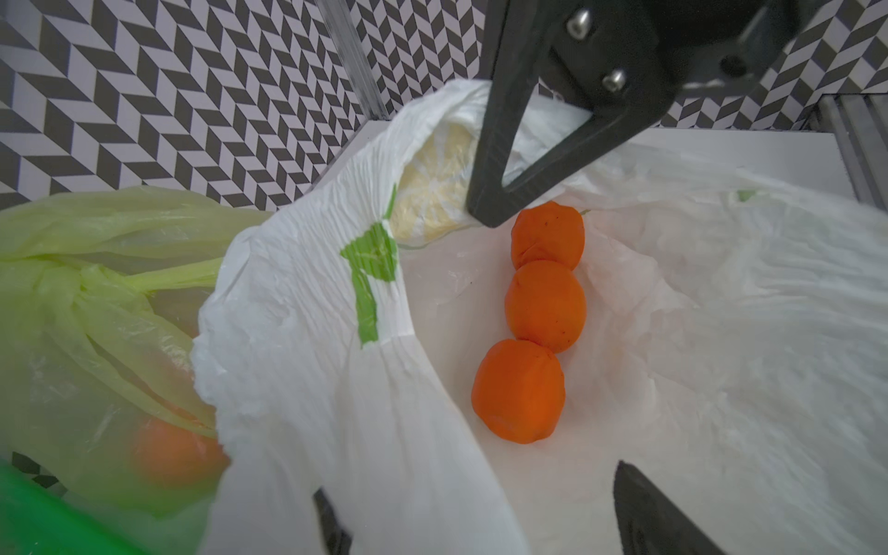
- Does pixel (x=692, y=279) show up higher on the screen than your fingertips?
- Yes
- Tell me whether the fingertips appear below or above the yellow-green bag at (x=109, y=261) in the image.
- Below
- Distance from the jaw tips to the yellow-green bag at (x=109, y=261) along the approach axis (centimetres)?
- Approximately 12.2 centimetres
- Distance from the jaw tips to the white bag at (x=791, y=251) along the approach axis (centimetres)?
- Approximately 4.5 centimetres
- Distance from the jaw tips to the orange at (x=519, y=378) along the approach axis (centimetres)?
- Approximately 11.1 centimetres
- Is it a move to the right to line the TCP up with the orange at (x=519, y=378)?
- Yes
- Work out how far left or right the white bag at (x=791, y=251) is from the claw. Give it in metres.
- Right by 0.116 metres
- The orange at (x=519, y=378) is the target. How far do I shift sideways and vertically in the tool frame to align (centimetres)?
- Right by 3.6 centimetres, down by 6.2 centimetres
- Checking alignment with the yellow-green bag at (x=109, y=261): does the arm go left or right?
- Left
